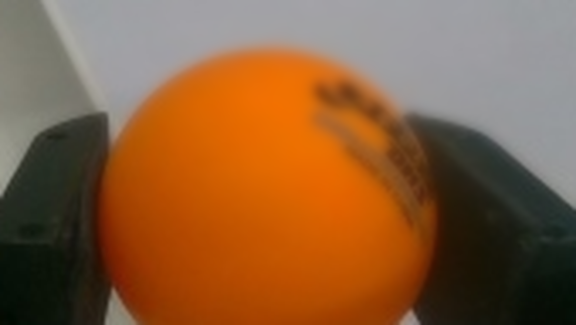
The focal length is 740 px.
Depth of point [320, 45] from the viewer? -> 11.8 in
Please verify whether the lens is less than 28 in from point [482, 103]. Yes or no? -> Yes
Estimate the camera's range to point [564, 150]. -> 12.0 in
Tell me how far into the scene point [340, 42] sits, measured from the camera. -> 12.0 in
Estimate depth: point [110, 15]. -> 11.1 in
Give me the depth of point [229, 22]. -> 11.6 in
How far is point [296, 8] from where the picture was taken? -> 12.1 in
